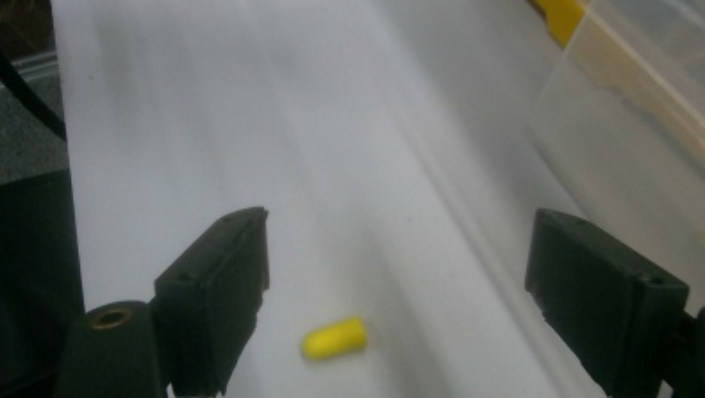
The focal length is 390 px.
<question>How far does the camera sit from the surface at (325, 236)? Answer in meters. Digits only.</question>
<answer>0.177</answer>
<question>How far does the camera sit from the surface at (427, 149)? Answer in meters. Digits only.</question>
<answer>0.197</answer>
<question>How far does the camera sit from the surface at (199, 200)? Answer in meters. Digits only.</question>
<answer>0.185</answer>
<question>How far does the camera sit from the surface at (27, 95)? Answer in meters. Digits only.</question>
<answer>0.281</answer>
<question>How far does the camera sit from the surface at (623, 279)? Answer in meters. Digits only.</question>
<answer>0.067</answer>
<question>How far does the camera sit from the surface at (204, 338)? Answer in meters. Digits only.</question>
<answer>0.066</answer>
